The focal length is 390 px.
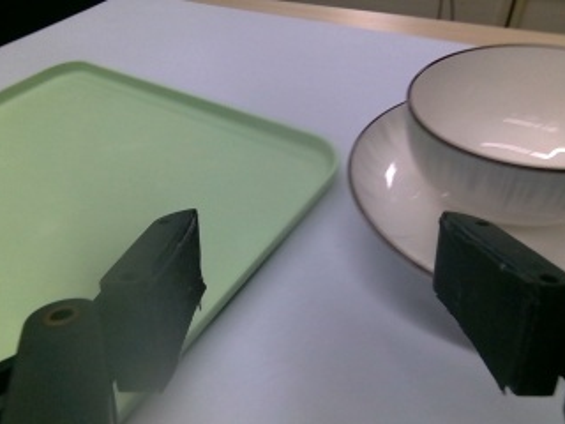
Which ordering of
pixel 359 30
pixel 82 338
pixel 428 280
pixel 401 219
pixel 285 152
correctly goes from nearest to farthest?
pixel 82 338
pixel 428 280
pixel 401 219
pixel 285 152
pixel 359 30

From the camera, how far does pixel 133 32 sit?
517 mm

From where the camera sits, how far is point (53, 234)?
0.261 meters

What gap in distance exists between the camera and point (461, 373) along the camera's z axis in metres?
0.168

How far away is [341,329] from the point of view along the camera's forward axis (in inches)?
7.49

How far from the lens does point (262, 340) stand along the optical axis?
0.192 metres

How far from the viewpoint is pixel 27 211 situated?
0.922 ft

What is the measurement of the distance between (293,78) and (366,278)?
0.238 m

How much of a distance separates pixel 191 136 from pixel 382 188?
16.5 centimetres

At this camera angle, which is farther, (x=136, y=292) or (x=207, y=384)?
(x=207, y=384)

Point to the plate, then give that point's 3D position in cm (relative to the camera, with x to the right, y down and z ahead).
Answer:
[378, 177], at (6.2, -2.2, 24.6)

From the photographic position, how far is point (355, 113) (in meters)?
0.321

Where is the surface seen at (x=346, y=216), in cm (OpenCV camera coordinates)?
(4.1, 0.3, 24.2)

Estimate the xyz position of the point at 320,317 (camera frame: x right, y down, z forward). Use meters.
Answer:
(0.020, 0.054, 0.196)

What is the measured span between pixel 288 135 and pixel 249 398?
0.192 metres

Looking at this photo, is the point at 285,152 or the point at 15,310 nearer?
the point at 15,310

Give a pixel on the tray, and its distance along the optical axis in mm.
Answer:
[87, 159], 316 mm

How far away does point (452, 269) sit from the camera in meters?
0.081

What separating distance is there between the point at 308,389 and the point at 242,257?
0.275ft
